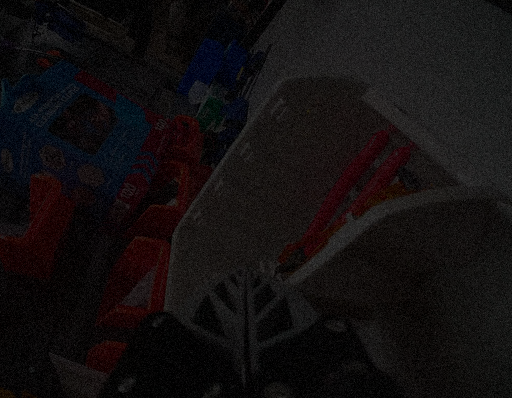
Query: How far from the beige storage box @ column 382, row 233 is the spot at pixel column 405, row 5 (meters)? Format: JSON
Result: {"result_m": 0.357}
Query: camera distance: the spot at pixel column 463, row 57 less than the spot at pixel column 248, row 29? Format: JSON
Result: {"result": true}
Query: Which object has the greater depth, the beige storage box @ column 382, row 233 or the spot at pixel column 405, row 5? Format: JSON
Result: {"result": "spot at pixel column 405, row 5"}
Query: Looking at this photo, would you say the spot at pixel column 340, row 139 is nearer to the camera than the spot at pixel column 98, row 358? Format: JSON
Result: {"result": true}
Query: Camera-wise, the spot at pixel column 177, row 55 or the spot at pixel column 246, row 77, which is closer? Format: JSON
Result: {"result": "spot at pixel column 246, row 77"}
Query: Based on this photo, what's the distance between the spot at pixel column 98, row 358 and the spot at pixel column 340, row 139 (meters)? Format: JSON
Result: {"result_m": 0.401}
